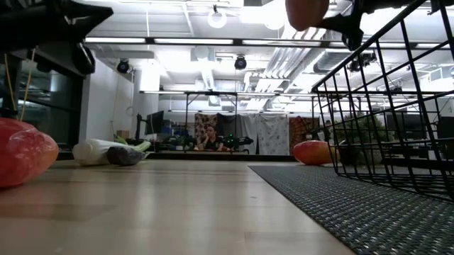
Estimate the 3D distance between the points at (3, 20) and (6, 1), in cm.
5.5
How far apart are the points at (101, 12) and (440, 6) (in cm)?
57.6
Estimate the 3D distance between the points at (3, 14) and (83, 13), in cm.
11.4
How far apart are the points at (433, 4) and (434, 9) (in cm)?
0.9
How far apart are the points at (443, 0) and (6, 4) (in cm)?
72.0
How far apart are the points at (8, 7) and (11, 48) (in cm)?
7.6
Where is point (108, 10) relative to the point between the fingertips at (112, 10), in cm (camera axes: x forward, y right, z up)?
-0.8, -0.2, -0.4
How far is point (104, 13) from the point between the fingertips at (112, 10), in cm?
1.7
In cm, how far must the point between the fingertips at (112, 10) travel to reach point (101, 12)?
2.1
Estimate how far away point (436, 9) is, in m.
0.39
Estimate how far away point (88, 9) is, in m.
0.40
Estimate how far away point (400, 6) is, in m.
0.39
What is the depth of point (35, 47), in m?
0.39
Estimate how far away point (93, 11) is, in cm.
40.3
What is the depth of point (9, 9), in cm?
40.0
